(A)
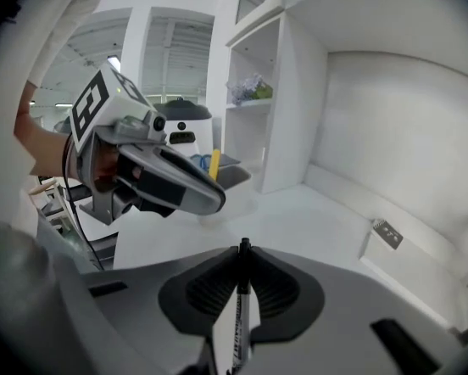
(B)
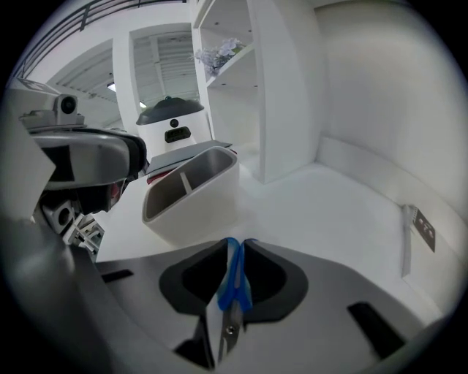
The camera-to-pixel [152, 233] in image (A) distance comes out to 9.0 inches.
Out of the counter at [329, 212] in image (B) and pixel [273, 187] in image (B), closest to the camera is the counter at [329, 212] in image (B).
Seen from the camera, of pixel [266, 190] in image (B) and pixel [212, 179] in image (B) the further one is pixel [266, 190] in image (B).
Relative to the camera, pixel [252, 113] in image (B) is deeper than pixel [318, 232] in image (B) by 11.0 inches.
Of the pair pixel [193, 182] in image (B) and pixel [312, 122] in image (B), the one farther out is pixel [312, 122] in image (B).
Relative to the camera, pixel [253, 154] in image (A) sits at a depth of 24.7 inches.
